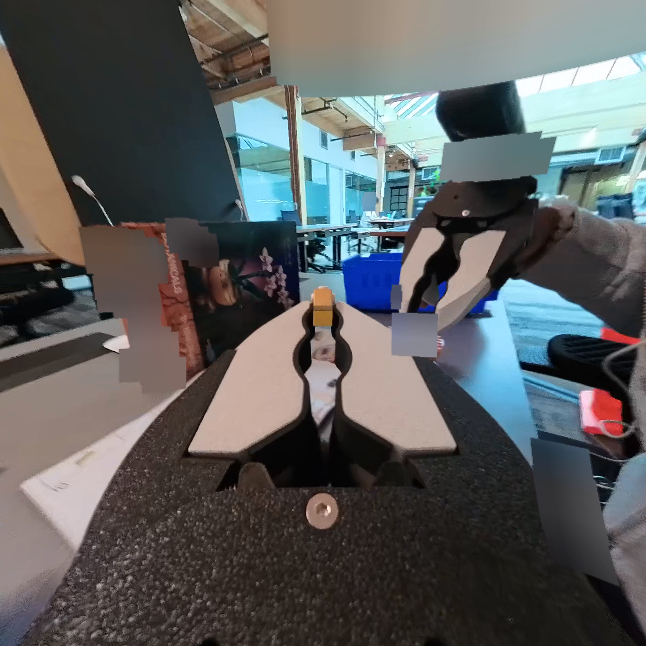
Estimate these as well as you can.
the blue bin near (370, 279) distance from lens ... 0.546 m
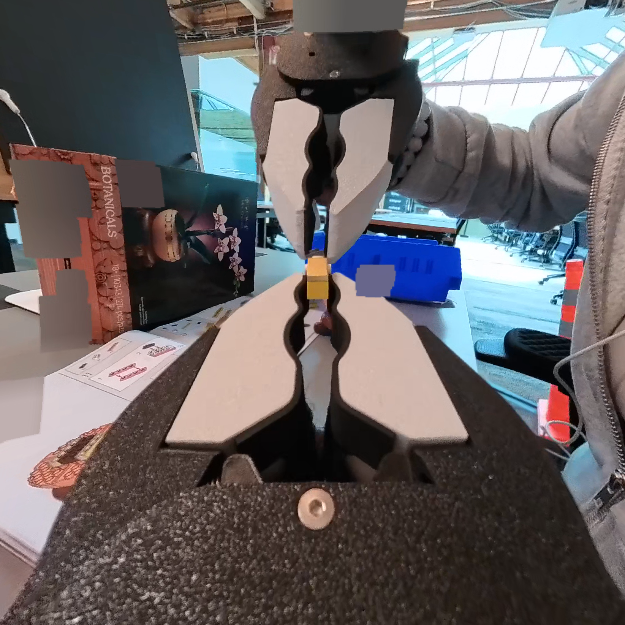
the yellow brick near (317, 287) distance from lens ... 0.115 m
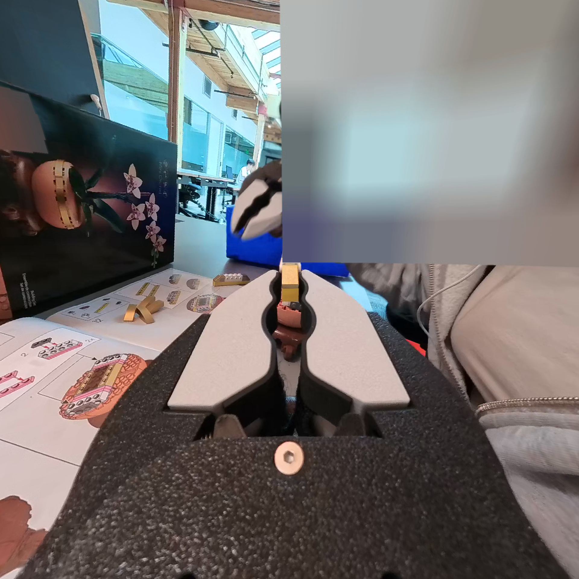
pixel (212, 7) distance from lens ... 3.440 m
